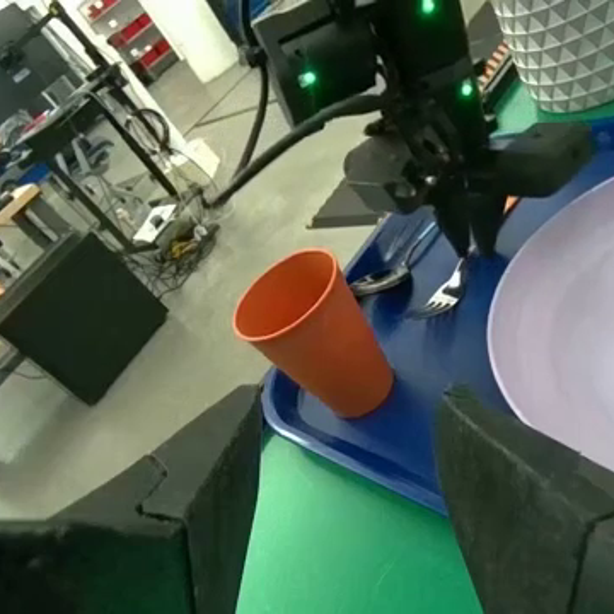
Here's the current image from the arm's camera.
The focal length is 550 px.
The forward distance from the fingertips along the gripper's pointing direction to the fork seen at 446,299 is 0.32 m.
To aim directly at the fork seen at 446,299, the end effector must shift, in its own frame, down.
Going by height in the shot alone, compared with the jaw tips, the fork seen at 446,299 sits higher.
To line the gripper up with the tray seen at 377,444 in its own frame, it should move 0.04 m right and 0.16 m down.
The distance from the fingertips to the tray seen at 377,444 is 0.28 m.
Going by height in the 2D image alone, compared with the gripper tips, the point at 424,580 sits lower.
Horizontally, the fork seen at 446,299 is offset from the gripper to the right.
